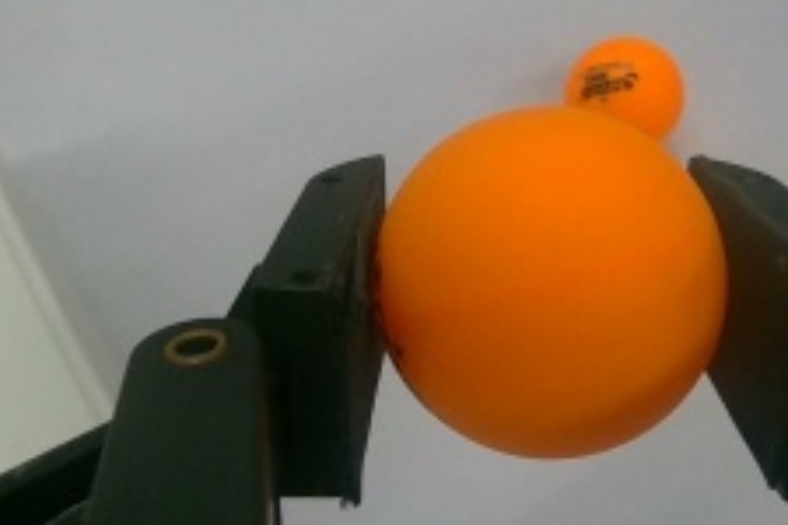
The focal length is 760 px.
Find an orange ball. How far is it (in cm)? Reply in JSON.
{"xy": [625, 82], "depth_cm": 24.2}
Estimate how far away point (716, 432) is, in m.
0.22
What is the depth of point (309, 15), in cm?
29.8
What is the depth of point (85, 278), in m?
0.23
